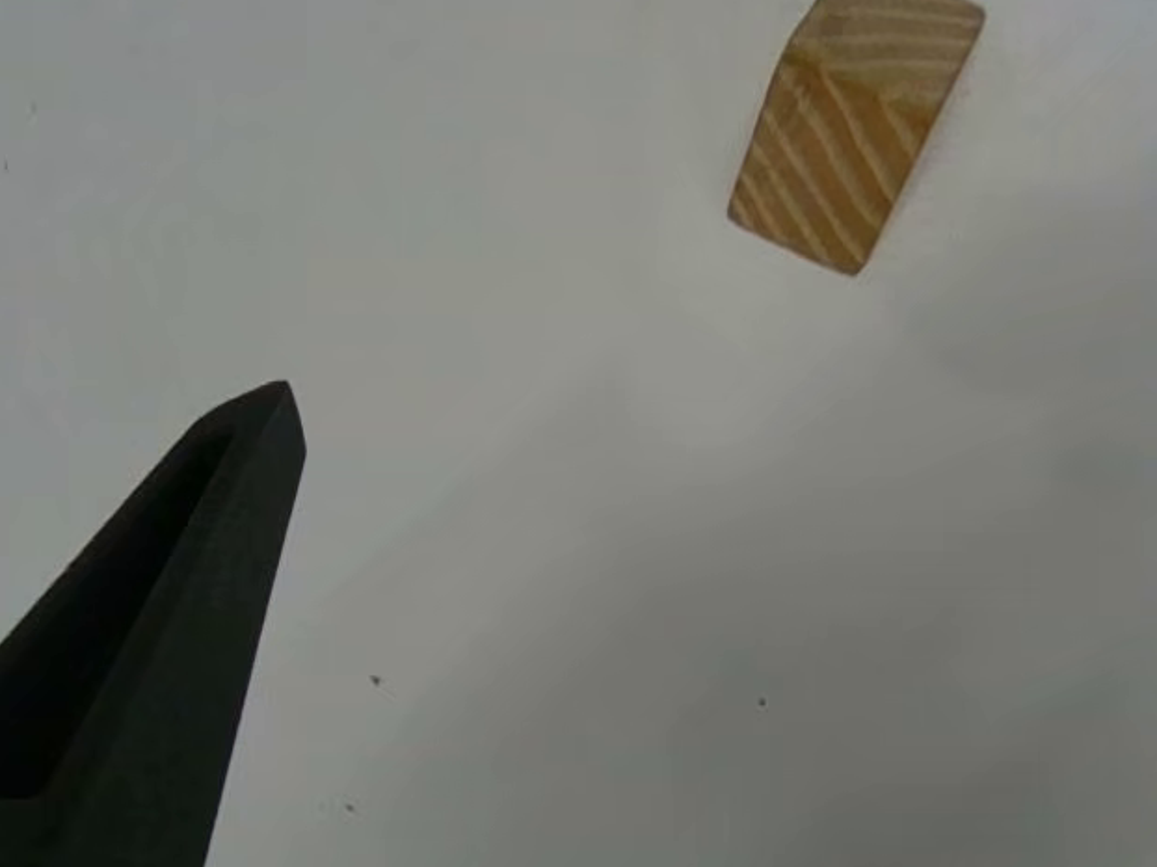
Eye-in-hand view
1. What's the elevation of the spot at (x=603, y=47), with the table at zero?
0.0 cm
